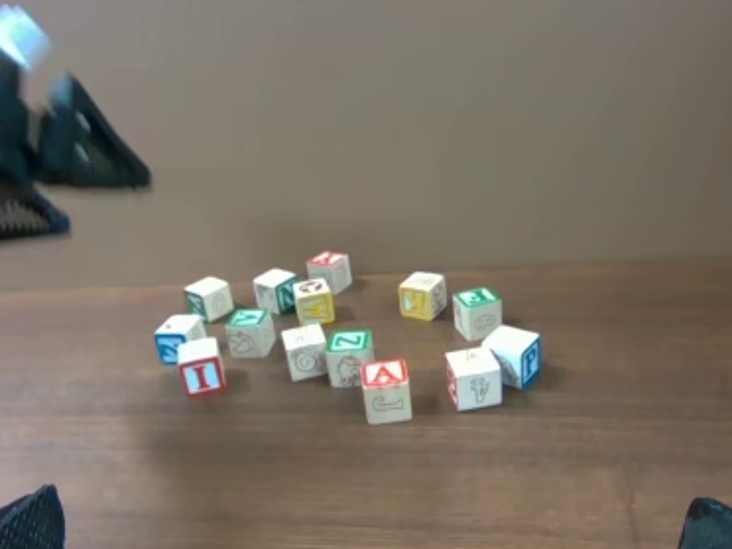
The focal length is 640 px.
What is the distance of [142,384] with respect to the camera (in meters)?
0.503

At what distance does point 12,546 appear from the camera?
81 millimetres

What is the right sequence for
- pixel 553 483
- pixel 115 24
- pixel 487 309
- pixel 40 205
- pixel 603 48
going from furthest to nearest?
1. pixel 115 24
2. pixel 603 48
3. pixel 487 309
4. pixel 40 205
5. pixel 553 483

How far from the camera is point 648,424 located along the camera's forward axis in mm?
387

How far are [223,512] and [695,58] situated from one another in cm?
49.9

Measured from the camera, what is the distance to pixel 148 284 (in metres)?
0.691

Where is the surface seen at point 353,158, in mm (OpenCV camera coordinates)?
(-12, -108, 601)

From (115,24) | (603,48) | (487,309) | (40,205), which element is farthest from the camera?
(115,24)

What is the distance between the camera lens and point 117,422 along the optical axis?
0.458 meters

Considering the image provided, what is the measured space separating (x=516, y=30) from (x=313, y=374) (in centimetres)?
32.9

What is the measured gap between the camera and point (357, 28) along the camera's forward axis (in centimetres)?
55.2

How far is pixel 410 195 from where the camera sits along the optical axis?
60.9cm

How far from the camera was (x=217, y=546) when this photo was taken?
339 mm

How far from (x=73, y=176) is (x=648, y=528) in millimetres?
356

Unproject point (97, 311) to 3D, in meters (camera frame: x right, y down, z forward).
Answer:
(-0.271, 0.038, 0.644)

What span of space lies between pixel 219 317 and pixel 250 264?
92mm

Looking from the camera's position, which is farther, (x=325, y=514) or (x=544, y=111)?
(x=544, y=111)

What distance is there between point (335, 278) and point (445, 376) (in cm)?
18.3

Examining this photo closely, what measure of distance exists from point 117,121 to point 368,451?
418 millimetres

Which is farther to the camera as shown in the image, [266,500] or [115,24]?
[115,24]

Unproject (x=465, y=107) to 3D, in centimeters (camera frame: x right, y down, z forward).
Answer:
(8.8, -14.7, 56.7)

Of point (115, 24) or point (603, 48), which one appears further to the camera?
point (115, 24)

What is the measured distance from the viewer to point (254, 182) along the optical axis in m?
0.626
